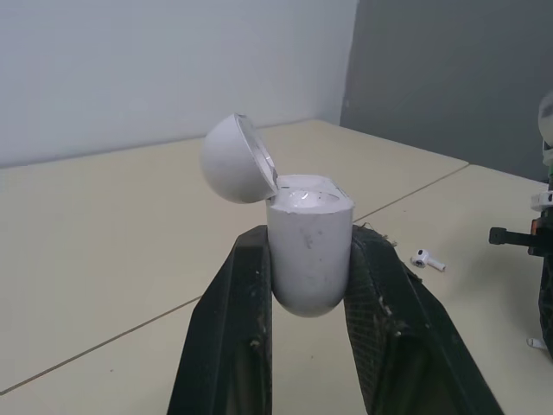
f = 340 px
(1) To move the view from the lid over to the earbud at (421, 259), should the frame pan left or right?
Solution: Right
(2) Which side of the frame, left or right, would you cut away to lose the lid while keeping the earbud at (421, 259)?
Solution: Left
